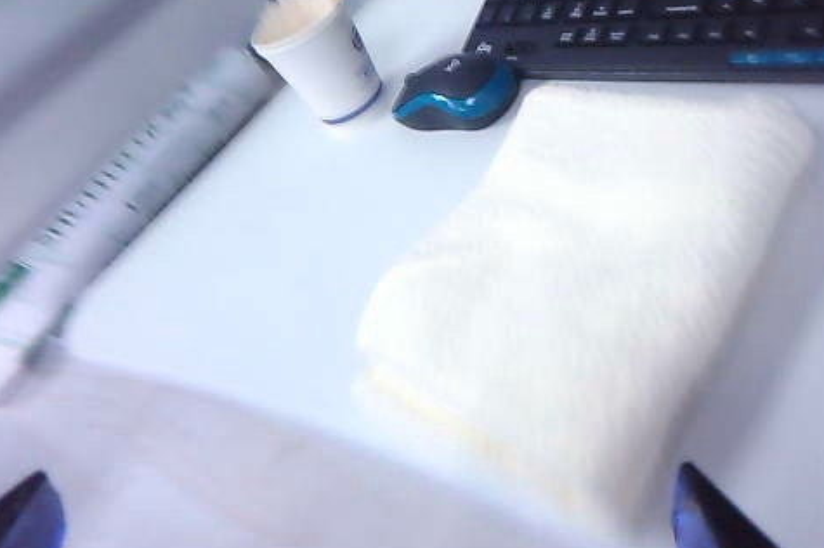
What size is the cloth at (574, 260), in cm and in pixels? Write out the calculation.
Real size ≈ 19.8 cm
Edge pixels: (475, 465), (655, 96)
Size in pixels = √((655 − 475)² + (465 − 96)²) = 411 px
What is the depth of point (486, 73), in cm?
52.4
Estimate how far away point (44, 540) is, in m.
0.088
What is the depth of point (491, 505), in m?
0.371
